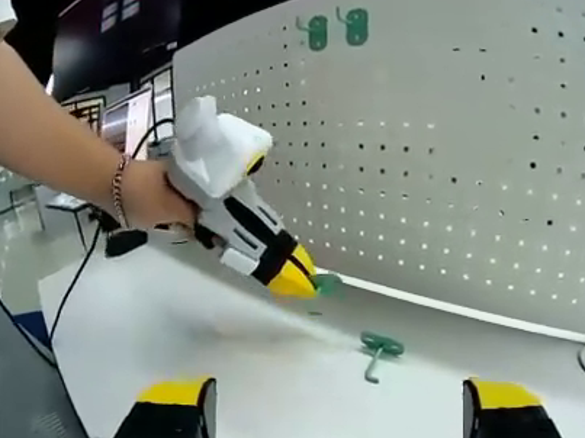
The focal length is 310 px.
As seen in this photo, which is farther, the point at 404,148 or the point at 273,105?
the point at 273,105

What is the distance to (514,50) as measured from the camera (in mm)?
189

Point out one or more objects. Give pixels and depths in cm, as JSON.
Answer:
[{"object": "green hook", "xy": [327, 283], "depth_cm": 28.3}, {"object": "white pegboard", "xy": [491, 144], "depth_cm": 23.3}]

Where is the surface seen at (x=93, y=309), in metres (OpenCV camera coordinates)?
(-0.301, 0.126, 0.373)

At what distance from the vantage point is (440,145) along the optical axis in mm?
267

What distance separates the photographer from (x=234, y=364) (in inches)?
10.73

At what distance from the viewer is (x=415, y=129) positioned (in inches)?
10.97

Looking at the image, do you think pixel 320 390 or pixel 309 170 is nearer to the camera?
pixel 320 390

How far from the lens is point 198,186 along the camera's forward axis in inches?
9.26

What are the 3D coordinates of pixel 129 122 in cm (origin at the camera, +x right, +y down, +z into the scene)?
(-50.2, -29.6, 81.1)

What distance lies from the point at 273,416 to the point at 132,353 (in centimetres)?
18.4

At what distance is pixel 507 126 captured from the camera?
0.716 ft

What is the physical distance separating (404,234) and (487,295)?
0.117 m

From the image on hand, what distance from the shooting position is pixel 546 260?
0.221 m

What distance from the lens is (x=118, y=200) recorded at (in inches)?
9.74

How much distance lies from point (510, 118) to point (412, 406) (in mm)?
266

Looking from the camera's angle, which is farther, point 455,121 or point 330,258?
point 330,258

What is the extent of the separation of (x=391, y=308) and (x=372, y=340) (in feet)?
0.255
